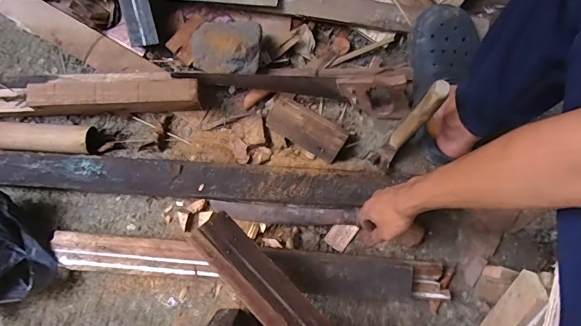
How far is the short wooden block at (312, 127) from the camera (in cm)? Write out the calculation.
Edge pixels: (270, 107), (341, 149)
True span ≈ 14.6 cm
Span in the image = √((341 − 270)² + (149 − 107)²) = 82 px
Focal length ≈ 410 px
Depth = focal length × true span / span in the image = 410 × 14.6 / 82 = 73.0 cm
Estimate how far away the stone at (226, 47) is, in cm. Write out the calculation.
Edge pixels: (191, 48), (260, 48)
True span ≈ 11.7 cm
Span in the image = 260 − 191 = 69 px
Depth = focal length × true span / span in the image = 410 × 11.7 / 69 = 69.5 cm
